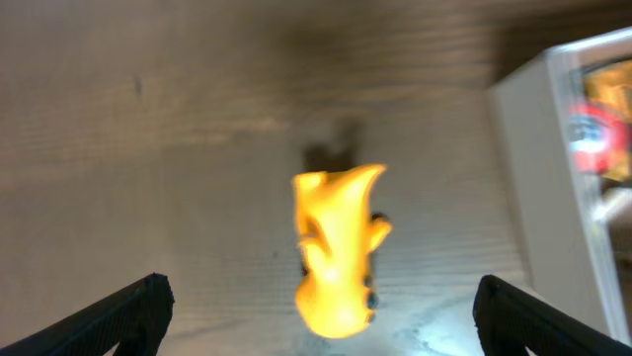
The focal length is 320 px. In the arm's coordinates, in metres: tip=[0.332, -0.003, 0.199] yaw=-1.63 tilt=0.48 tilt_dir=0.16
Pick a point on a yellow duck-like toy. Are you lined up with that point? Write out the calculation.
Yellow duck-like toy: at (341, 235)
Where the gripper would land: (339, 225)
Gap right in the image ≈ 0.001 m
Gap up in the image ≈ -0.008 m
Image right, in the arm's axes = (cos(yaw), sin(yaw)) = (cos(-1.63), sin(-1.63)) = (-0.059, -0.998)
Image up, in the arm's axes = (-sin(yaw), cos(yaw)) = (0.998, -0.059)
Move = gap right * image right + gap up * image up = 0.001 * (-0.059, -0.998) + (-0.008) * (0.998, -0.059) = (-0.008, -0.001) m
New position = tip + move = (0.332, -0.003) + (-0.008, -0.001) = (0.324, -0.004) m
Length of the move = sqrt((-0.008)^2 + (-0.001)^2) = 0.008 m
Lined up (within 0.02 m)? 0.008 < 0.02, so yes
